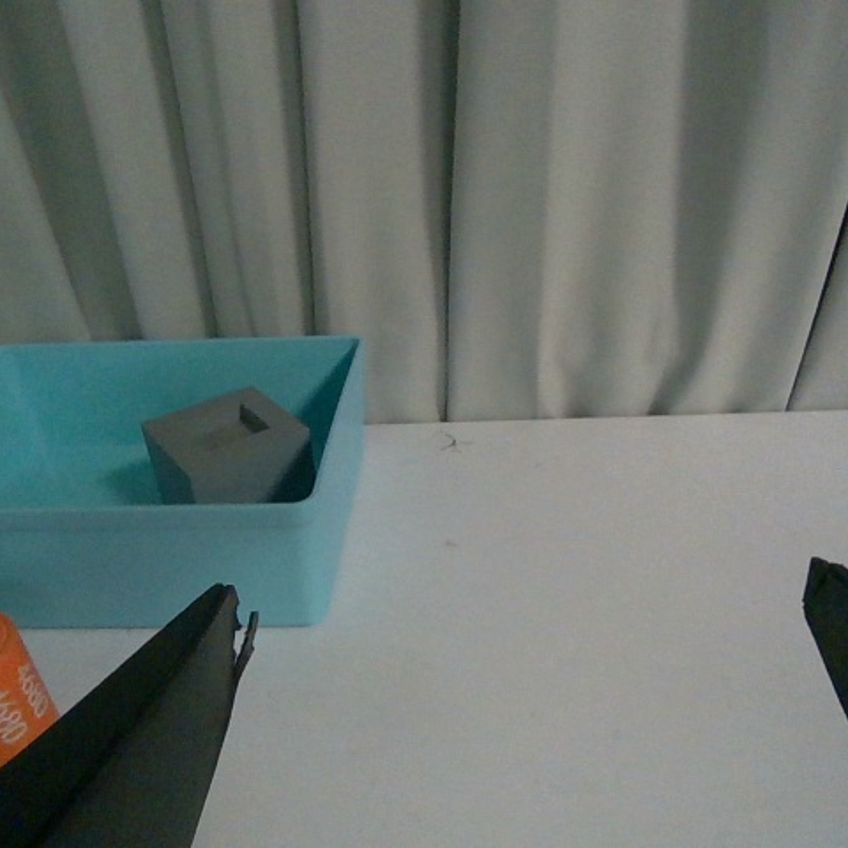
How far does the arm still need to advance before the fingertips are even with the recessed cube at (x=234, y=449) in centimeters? 33.3
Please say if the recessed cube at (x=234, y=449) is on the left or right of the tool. left
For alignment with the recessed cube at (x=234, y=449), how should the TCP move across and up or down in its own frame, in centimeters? left 14.8 / down 18.0
